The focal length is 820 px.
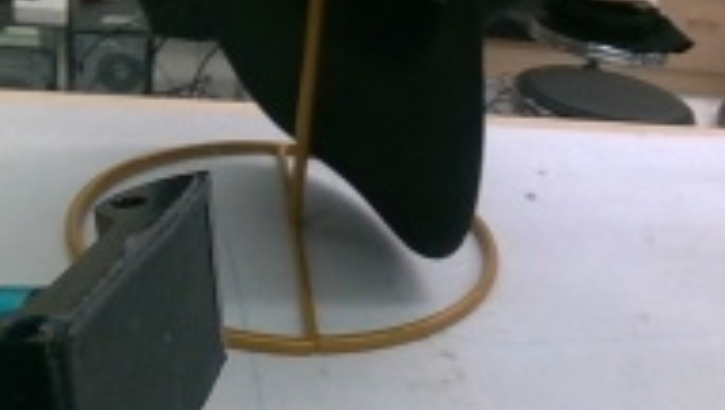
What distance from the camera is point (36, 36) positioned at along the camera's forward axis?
4.782 feet

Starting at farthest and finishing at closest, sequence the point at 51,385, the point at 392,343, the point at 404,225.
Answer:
1. the point at 404,225
2. the point at 392,343
3. the point at 51,385

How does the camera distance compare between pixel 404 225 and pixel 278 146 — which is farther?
pixel 278 146

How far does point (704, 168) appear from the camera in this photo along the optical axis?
0.448 m

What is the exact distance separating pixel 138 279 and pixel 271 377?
6.49 inches

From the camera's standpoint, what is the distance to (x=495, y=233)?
342mm

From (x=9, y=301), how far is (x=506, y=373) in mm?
194

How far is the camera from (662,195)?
40.4 cm

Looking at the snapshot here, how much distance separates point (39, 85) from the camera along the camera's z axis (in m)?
1.403

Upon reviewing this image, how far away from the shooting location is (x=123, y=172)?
0.340 metres

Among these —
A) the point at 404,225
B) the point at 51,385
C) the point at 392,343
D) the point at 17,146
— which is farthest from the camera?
the point at 17,146

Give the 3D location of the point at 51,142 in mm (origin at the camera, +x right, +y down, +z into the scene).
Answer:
(-134, -28, 368)

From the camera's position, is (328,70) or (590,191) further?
(590,191)

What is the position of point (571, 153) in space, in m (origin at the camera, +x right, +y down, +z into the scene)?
(0.114, -0.028, 0.439)

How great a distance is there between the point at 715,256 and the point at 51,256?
266 mm

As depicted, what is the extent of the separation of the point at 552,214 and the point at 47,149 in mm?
221

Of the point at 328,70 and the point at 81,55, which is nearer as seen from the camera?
the point at 328,70

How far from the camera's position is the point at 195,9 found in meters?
2.706

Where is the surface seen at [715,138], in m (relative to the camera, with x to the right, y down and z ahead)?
(0.223, -0.042, 0.500)

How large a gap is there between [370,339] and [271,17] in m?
0.116

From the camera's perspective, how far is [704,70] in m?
3.014

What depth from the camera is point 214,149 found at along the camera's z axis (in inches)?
14.75

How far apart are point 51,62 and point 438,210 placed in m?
1.274
